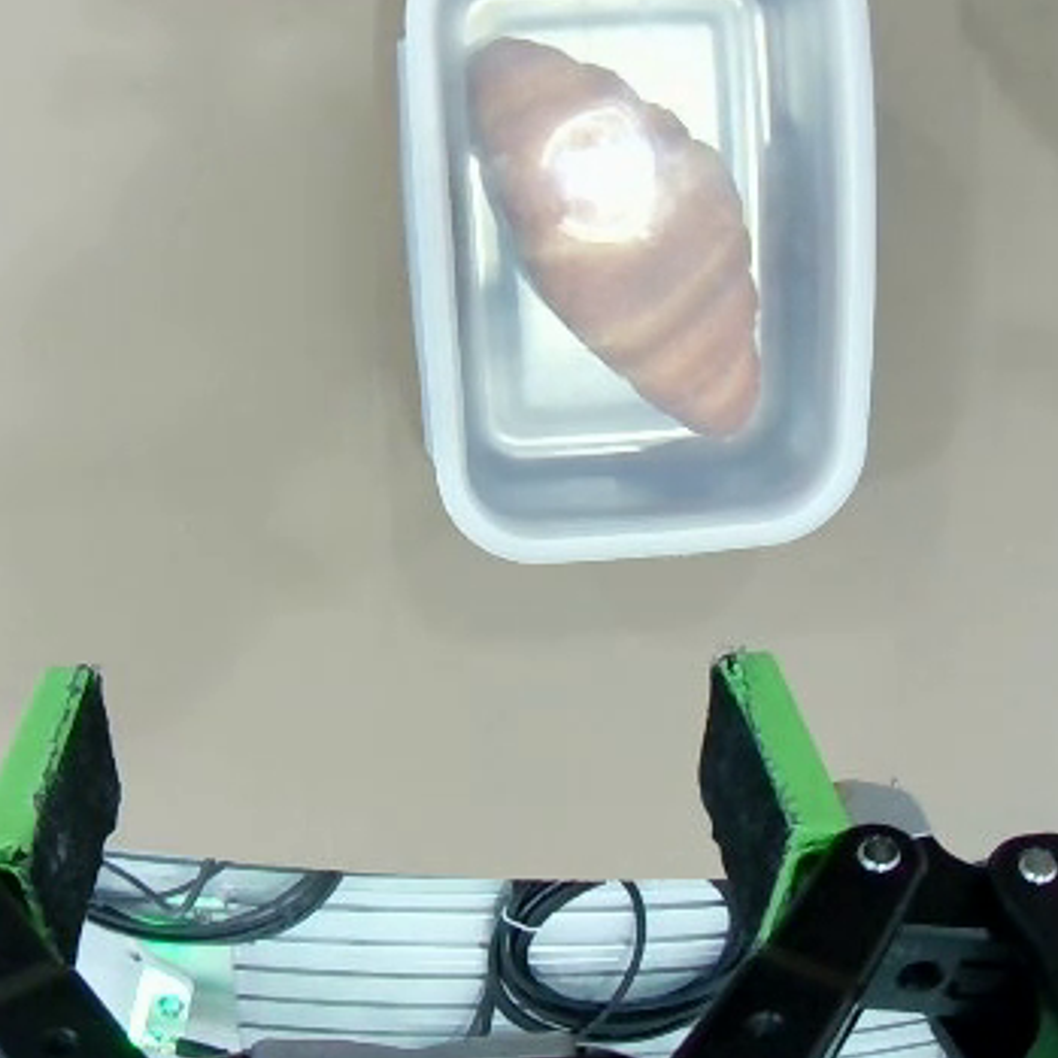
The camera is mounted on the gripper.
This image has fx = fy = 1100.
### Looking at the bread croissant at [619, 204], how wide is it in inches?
around 2.7in

